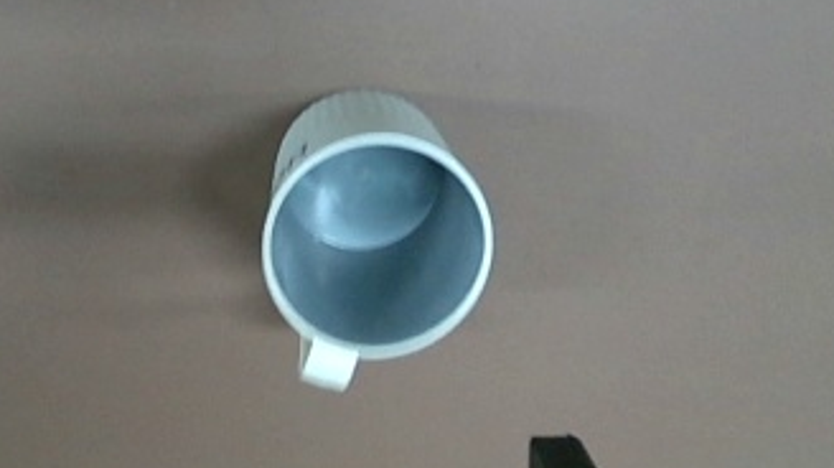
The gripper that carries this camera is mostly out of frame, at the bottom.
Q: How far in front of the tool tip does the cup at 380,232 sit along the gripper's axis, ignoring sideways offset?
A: 27.6 cm.
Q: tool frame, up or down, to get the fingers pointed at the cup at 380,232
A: Down.
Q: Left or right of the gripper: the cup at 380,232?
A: Right.
